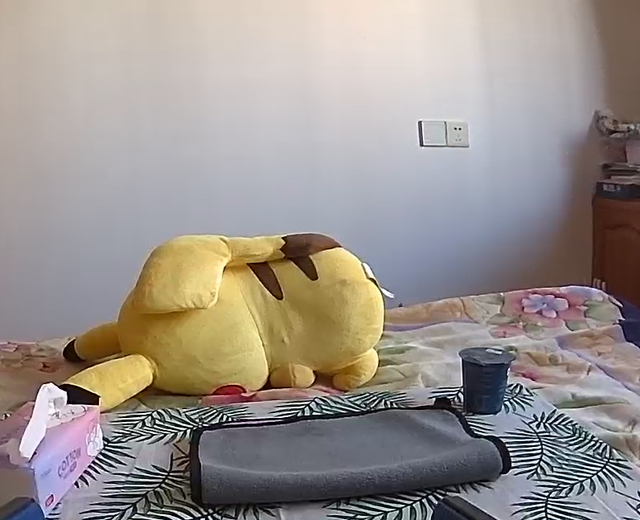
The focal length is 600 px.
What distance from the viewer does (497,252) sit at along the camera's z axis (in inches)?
76.95

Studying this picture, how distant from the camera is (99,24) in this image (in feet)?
5.422

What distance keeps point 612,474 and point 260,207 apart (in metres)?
1.438

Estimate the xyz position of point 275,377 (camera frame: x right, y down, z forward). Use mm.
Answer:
(-61, 163, 820)

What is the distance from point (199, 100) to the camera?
1.741 metres

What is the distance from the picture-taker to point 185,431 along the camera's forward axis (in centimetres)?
62.7

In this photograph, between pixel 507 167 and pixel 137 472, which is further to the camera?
pixel 507 167

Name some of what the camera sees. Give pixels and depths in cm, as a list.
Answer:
- dark blue cup (485, 377): 65.6 cm
- pink tissue box (42, 457): 43.8 cm
- yellow plush toy (245, 322): 80.4 cm
- grey towel (345, 457): 53.4 cm

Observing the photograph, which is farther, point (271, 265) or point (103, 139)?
point (103, 139)

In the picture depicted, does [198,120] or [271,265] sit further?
[198,120]

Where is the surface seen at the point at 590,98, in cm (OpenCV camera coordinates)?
(97.0, -60.5, 194.1)

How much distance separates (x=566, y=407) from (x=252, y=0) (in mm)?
1497

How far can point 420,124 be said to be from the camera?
186.3 centimetres

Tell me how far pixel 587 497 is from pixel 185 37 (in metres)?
1.652

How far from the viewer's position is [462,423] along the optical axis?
2.012 feet

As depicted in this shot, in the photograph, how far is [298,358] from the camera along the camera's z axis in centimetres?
82.2

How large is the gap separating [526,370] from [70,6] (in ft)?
5.327

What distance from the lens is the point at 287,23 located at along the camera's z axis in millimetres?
1756
